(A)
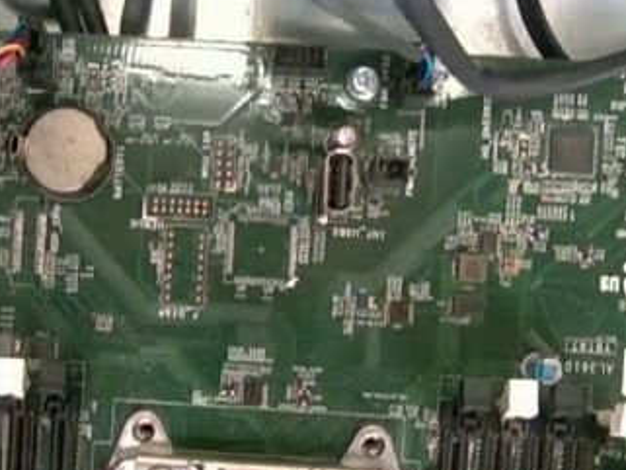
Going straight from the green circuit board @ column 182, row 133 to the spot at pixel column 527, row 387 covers 10.0 centimeters.
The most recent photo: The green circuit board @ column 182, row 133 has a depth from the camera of 19.2 centimeters.
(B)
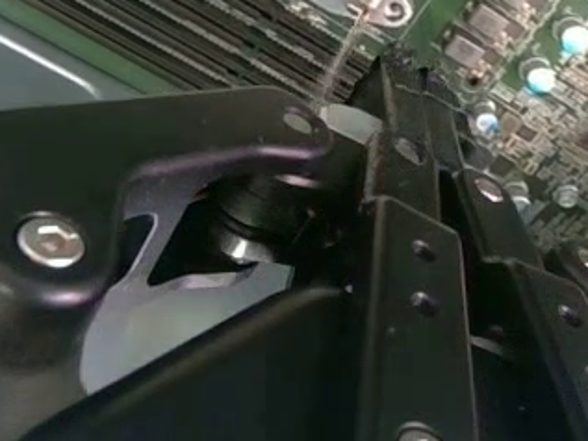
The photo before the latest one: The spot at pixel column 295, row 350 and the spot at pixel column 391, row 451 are 3.4 centimeters apart.
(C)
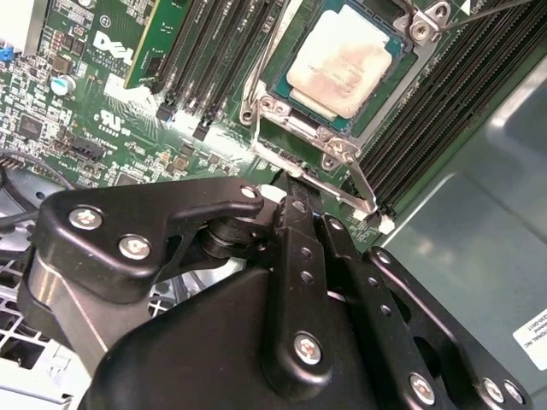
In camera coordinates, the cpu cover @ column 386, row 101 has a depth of 18.4 centimeters.
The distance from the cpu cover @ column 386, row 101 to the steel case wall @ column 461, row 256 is 9.1 centimeters.
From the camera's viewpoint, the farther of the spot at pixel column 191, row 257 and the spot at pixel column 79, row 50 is the spot at pixel column 79, row 50.
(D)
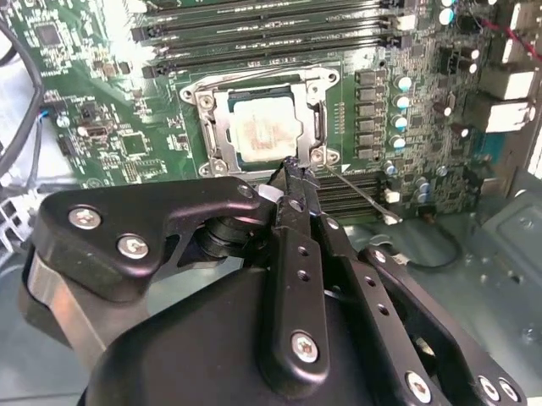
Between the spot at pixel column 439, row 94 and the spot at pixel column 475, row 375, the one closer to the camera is the spot at pixel column 475, row 375.
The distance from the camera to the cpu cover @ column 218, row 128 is 22.4 centimeters.
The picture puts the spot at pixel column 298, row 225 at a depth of 11.1 centimeters.
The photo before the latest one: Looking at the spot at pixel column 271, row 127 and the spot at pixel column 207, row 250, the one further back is the spot at pixel column 271, row 127.
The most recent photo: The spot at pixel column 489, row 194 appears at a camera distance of 23.7 centimeters.
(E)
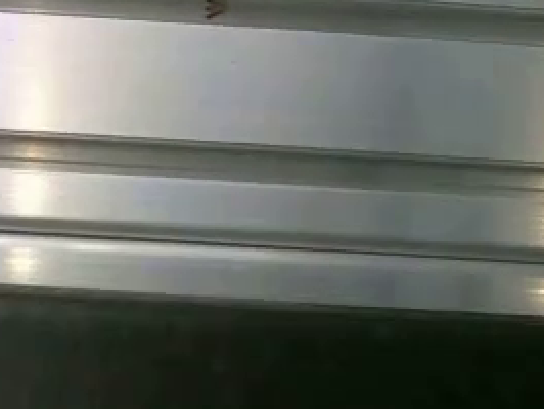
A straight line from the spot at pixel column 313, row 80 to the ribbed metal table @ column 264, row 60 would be 1.4 centimeters long.
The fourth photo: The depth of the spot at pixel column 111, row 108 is 22.2 centimeters.
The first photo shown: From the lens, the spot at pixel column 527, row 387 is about 17.4 centimeters away.
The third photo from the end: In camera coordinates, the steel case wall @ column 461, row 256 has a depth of 17.2 centimeters.
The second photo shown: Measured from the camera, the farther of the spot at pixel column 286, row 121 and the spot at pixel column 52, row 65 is the spot at pixel column 52, row 65.
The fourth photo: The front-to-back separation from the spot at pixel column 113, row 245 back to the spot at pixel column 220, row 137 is 16.0 centimeters.
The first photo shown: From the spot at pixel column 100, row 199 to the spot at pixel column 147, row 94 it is 2.8 centimeters.
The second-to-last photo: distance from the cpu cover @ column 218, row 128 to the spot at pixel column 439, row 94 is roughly 14.8 centimeters
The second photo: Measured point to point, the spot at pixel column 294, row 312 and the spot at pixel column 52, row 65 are 15.5 centimeters apart.
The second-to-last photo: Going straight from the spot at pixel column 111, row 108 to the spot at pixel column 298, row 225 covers 17.4 centimeters.
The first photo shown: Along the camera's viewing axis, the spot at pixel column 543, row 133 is 20.1 centimeters out.
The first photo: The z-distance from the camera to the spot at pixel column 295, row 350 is 18.8 centimeters.
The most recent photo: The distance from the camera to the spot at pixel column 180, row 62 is 21.0 centimeters.
